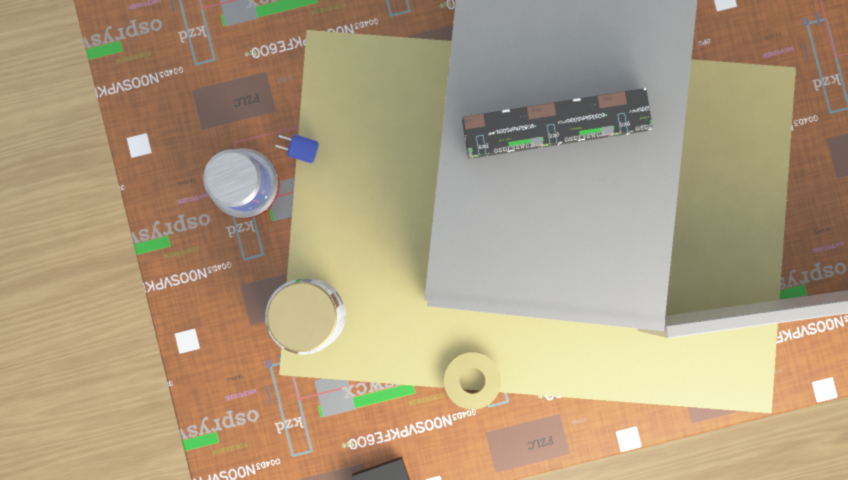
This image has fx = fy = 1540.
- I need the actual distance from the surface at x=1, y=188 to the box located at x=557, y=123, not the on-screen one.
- 1.54 m
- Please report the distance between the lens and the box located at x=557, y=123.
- 1.64 m
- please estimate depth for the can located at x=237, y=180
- 1.76 m
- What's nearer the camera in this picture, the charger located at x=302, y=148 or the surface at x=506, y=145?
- The surface at x=506, y=145
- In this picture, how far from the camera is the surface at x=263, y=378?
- 1.91 m
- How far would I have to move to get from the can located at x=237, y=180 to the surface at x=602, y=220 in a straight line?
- 0.42 m
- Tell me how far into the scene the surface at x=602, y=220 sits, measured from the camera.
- 1.67 m
